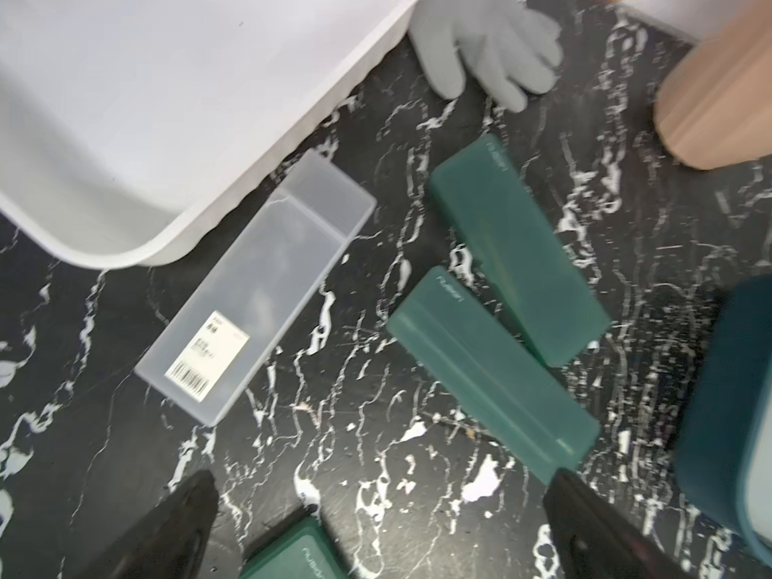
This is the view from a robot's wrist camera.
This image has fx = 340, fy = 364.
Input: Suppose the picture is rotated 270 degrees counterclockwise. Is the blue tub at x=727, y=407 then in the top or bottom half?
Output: bottom
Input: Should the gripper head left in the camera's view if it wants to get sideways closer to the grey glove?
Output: no
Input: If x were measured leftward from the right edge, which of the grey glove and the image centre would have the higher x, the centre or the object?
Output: the centre
